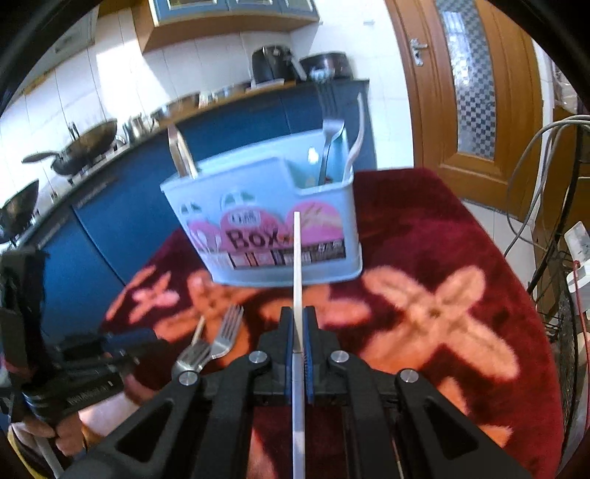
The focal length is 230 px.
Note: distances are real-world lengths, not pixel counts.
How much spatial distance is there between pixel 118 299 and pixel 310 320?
364 mm

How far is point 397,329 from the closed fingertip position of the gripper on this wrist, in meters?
0.096

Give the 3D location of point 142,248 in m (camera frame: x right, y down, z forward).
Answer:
(-0.482, -0.024, 0.595)

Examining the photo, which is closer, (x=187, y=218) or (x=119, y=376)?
(x=119, y=376)

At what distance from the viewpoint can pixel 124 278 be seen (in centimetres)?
56.9

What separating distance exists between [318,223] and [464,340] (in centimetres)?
16.4

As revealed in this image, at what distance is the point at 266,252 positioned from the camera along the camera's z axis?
22.5 cm

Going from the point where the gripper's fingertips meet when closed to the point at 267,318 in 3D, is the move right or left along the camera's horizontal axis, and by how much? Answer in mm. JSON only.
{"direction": "left", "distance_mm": 29}

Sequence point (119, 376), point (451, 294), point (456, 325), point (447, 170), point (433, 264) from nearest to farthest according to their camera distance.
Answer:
1. point (119, 376)
2. point (456, 325)
3. point (451, 294)
4. point (433, 264)
5. point (447, 170)

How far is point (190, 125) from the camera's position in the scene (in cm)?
57.2

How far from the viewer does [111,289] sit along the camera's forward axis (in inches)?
21.22

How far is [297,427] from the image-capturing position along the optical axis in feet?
0.252

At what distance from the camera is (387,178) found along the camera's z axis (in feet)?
1.301

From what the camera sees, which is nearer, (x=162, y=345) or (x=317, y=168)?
(x=162, y=345)

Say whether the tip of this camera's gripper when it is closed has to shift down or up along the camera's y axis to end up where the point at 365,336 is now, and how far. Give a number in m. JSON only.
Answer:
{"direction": "down", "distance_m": 0.030}

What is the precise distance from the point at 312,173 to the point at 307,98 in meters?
0.903

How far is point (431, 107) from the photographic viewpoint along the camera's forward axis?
945 mm

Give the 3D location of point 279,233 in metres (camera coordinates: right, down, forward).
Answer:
(-0.015, -0.020, 0.205)

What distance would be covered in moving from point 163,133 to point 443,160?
4.869ft

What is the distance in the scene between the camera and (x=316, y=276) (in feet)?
0.776

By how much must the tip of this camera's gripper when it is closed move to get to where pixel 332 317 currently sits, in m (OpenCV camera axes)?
(0.032, 0.018, 0.068)

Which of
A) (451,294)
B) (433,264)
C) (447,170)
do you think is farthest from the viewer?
(447,170)

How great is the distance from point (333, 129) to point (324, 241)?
10.5 cm

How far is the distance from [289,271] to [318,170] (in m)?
0.110

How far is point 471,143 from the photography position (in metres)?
0.914

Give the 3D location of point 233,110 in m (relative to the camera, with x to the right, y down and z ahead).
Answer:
(-0.218, -0.510, 0.654)

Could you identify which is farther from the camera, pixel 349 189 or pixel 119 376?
pixel 349 189
